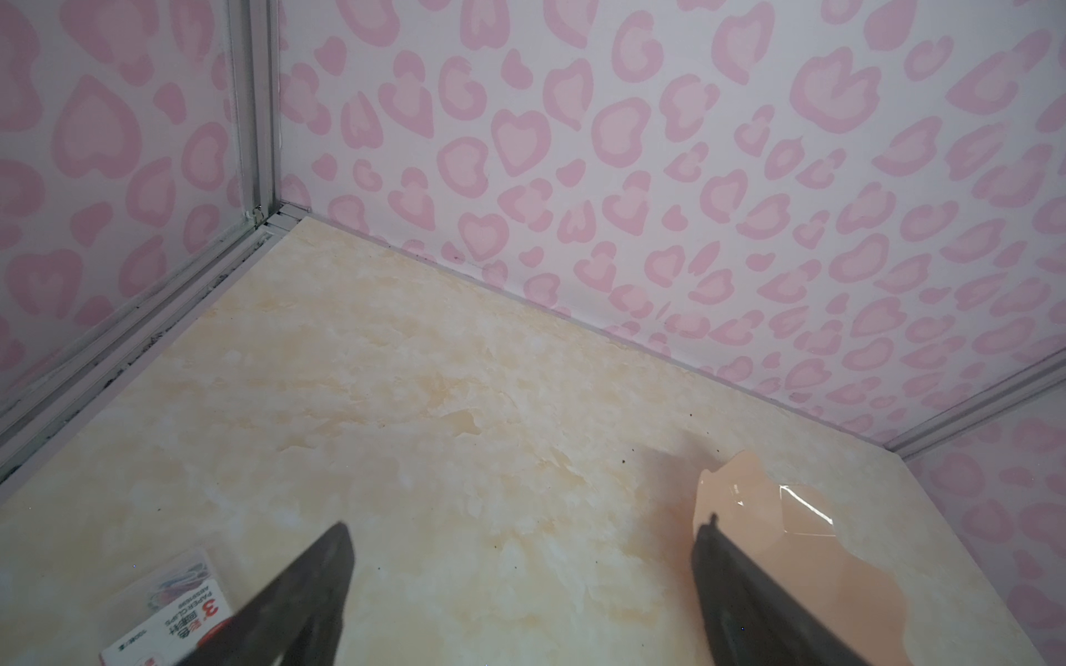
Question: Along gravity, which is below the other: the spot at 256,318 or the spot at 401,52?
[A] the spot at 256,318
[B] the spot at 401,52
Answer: A

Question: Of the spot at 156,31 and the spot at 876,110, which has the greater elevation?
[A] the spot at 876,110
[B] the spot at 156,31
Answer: A

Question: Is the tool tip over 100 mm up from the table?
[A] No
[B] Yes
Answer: B

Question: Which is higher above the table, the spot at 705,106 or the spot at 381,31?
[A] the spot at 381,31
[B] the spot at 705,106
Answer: B

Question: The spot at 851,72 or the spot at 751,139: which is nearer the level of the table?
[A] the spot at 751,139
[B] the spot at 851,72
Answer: A

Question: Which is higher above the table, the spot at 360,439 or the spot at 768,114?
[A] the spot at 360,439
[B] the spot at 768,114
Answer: B

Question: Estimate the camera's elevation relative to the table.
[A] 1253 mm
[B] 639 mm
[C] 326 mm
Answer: C

